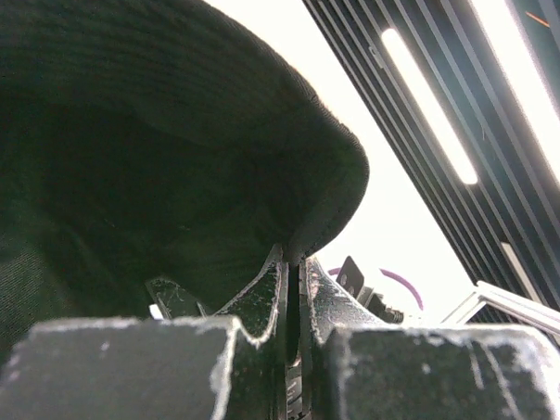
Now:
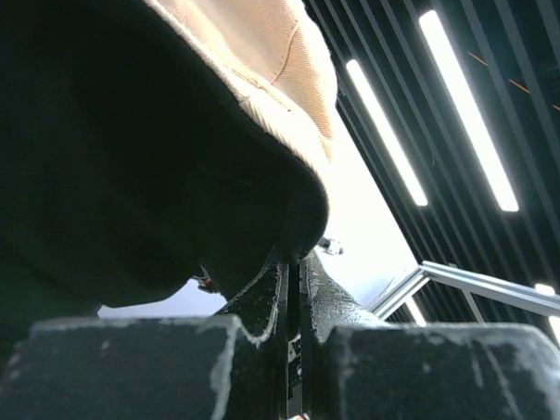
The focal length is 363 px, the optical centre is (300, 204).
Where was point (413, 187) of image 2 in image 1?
[460, 164]
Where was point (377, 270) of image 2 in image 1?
[426, 293]
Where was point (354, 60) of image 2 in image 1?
[391, 29]
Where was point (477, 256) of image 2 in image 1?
[535, 239]
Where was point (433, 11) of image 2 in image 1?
out of view
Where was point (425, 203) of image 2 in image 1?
[474, 181]
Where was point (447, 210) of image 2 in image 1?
[500, 190]
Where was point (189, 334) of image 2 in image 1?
on the gripper
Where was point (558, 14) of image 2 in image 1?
out of view
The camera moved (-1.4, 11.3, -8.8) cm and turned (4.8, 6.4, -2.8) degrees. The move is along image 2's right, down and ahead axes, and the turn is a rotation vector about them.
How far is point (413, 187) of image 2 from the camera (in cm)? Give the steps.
In image 1: (460, 164)
Lens distortion: small
Without the rotation = (460, 164) rotated by (-4.8, -6.4, 2.8) degrees = (414, 202)
Shift in y = 202 − 187 = 15 px
Pixels from centre = 202 − 204 = -2 px
Depth = (focal length × move down − pixels from centre × move ahead) ÷ shift = (363 × 11.3 − (-2) × (-8.8)) ÷ 15 = (4101.9 − 17.6) ÷ 15 = 4084.3 ÷ 15 = 272.3 cm
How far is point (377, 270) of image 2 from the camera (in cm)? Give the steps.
In image 1: (426, 293)
Lens distortion: small
Without the rotation = (426, 293) rotated by (-4.8, -6.4, 2.8) degrees = (379, 328)
Shift in y = 328 − 270 = 58 px
Pixels from centre = 328 − 204 = 124 px
Depth = (focal length × move down − pixels from centre × move ahead) ÷ shift = (363 × 11.3 − 124 × (-8.8)) ÷ 58 = (4101.9 − (-1091.2)) ÷ 58 = 5193.1 ÷ 58 = 89.5 cm
